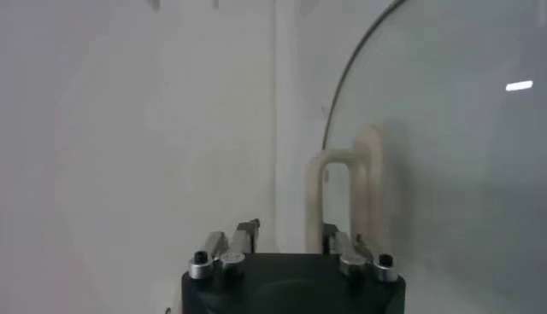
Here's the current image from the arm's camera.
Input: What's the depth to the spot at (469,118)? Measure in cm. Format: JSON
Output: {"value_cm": 15.2}
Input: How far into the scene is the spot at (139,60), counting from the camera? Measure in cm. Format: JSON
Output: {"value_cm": 54.9}
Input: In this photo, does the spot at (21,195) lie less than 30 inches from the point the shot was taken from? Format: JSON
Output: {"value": true}
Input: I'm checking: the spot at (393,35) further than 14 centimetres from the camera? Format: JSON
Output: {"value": true}
